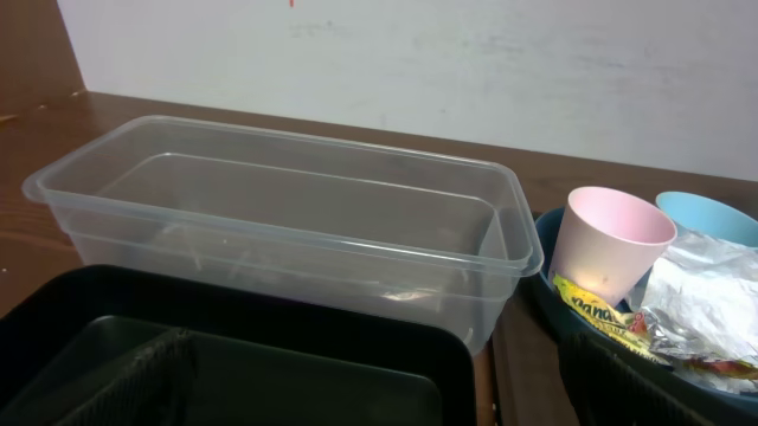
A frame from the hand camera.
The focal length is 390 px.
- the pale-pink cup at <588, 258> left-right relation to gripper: Right
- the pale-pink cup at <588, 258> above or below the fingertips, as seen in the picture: Above
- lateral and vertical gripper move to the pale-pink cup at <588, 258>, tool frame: Right: 15 cm, down: 8 cm
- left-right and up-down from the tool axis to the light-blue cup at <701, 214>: Right: 26 cm, down: 7 cm
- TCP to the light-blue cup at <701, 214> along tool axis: 21 cm
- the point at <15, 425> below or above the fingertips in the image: Below
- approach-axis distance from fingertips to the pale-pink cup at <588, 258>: 16 cm
